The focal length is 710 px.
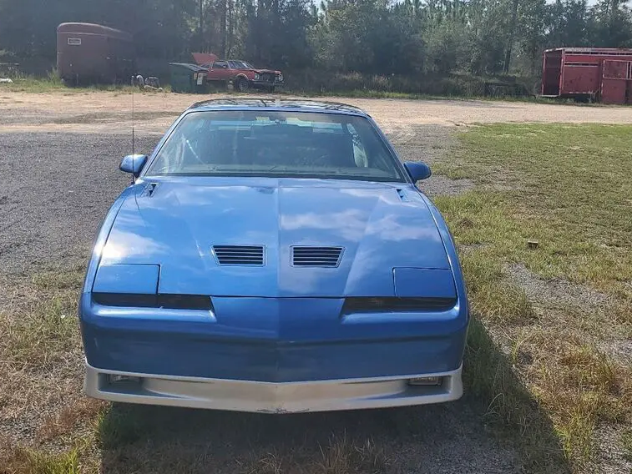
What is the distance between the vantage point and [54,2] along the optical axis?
49563 mm

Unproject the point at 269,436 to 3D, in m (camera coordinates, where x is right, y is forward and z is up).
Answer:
(-0.20, 3.02, -0.85)

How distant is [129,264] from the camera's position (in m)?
2.90

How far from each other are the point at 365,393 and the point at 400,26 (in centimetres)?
4853

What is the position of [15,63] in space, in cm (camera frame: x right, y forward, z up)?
(-2120, 4996, 1228)

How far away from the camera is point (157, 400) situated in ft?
8.93

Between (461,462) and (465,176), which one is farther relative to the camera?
(465,176)

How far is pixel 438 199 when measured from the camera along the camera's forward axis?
8.42 meters

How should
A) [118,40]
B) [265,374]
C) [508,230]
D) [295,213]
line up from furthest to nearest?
[118,40], [508,230], [295,213], [265,374]

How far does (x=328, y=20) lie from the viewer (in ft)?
165

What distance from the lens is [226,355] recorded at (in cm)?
264

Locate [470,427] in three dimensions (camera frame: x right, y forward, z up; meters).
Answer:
(0.69, 3.17, -0.85)

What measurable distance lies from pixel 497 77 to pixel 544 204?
4513 centimetres

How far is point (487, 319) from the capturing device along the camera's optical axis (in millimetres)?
4498

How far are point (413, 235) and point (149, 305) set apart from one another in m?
1.22

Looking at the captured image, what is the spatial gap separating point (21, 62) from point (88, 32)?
62.6ft

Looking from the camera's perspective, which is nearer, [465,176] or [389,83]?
[465,176]

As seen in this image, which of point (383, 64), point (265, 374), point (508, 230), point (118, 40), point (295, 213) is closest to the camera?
point (265, 374)

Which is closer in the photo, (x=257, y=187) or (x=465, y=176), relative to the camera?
(x=257, y=187)

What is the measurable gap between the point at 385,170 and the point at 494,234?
291cm

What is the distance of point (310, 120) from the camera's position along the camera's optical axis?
177 inches

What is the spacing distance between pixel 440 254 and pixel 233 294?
3.10 ft

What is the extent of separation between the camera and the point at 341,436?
9.86ft
